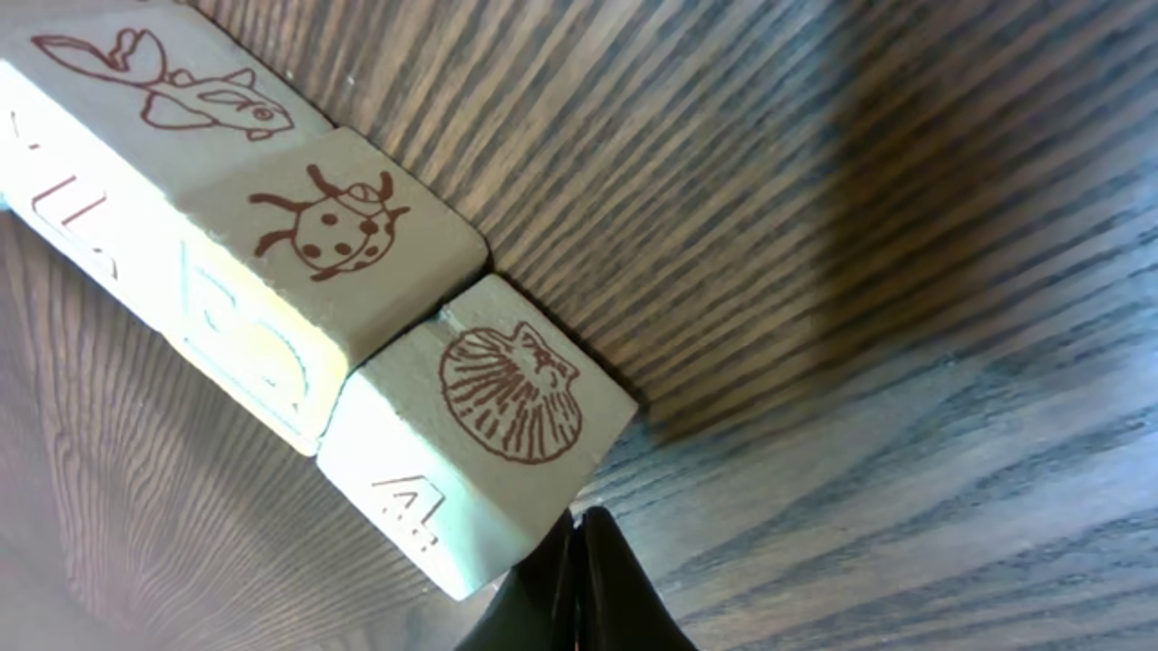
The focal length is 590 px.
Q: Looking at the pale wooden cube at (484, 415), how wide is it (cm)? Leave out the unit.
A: 3.8
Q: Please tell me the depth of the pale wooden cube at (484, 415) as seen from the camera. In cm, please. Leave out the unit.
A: 7.8
